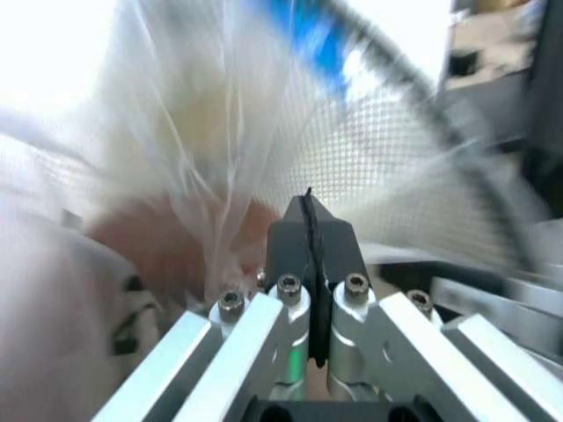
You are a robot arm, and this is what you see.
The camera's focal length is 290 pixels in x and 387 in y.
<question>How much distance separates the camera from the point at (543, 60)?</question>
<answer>22.8 inches</answer>
